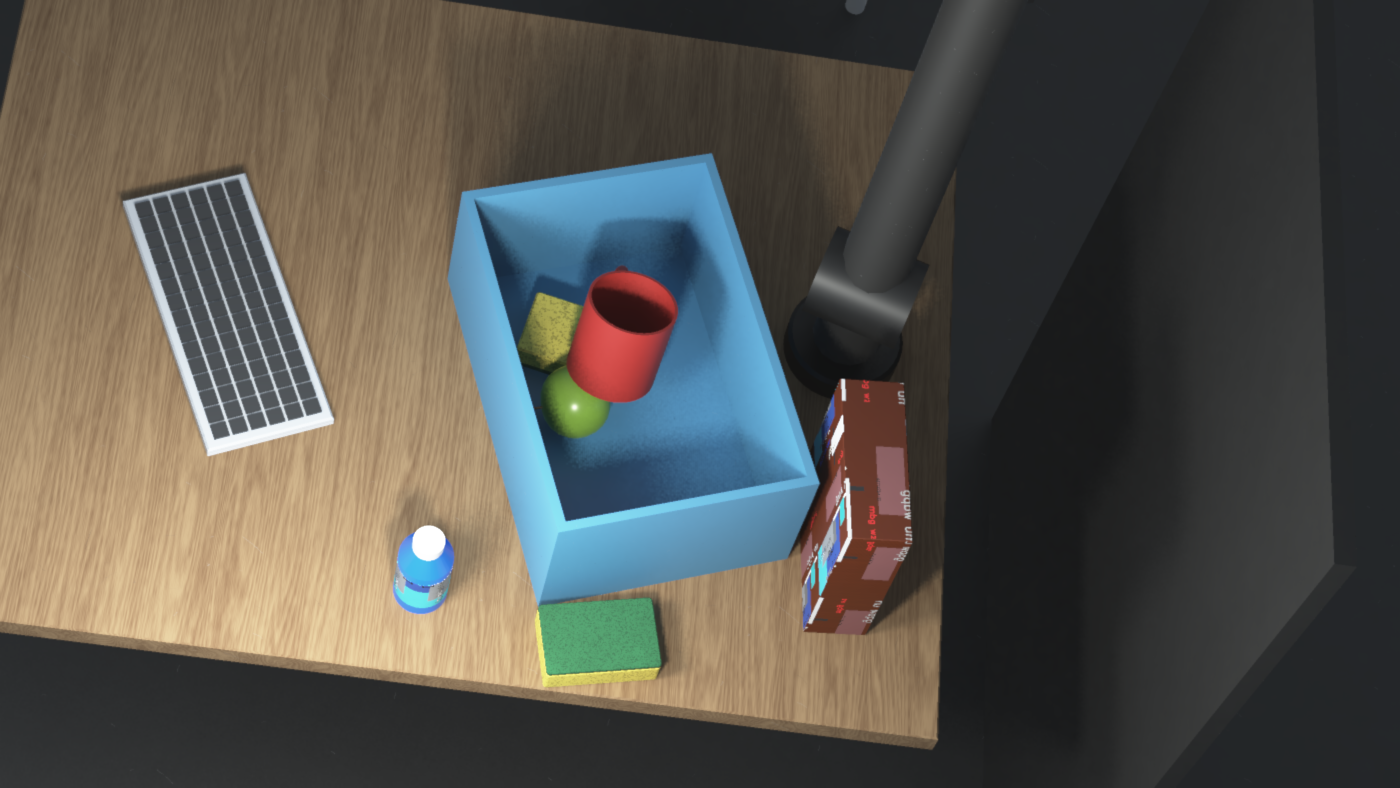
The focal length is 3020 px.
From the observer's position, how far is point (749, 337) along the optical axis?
9.853 feet

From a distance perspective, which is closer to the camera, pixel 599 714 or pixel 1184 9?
pixel 599 714

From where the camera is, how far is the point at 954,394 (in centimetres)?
406.9

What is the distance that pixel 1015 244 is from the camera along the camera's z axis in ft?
13.78

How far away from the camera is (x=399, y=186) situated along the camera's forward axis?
3.18m

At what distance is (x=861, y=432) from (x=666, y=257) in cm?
40.7

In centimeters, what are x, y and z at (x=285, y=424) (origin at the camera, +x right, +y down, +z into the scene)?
(-41.3, 3.0, 300.8)

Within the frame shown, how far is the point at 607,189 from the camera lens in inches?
119.72

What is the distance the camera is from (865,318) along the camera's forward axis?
3.02 m

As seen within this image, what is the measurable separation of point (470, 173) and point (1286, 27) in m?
0.86

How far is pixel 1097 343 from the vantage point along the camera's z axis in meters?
3.52

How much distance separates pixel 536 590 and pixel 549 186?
1.316 feet

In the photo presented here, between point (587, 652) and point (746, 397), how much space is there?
12.56 inches

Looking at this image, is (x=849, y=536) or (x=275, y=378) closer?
(x=849, y=536)

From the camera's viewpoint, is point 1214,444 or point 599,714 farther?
point 599,714

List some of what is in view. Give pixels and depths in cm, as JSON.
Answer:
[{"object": "box", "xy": [856, 508], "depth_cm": 283.2}, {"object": "mug", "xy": [621, 336], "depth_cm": 294.0}]

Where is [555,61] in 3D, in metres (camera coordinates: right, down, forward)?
(-0.157, -0.361, 3.283)

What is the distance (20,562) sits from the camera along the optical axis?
9.543 feet
